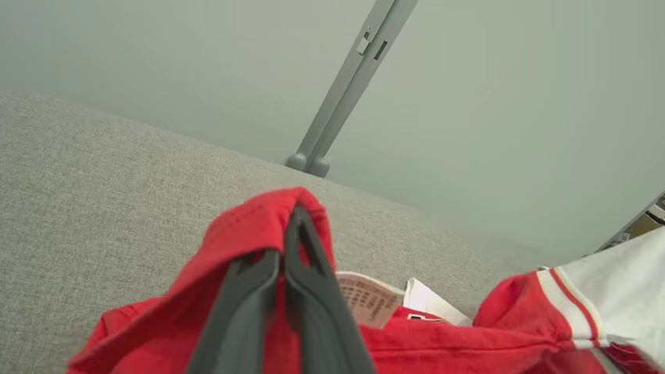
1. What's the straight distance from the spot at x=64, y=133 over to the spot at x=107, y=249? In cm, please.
Approx. 12.3 cm
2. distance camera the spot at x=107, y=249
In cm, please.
Approx. 19.7 cm
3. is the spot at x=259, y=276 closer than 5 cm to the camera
Nope
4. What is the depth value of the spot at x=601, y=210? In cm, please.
Approx. 102.8 cm
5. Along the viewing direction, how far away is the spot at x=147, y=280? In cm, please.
Approx. 19.5 cm
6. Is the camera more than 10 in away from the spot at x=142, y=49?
Yep
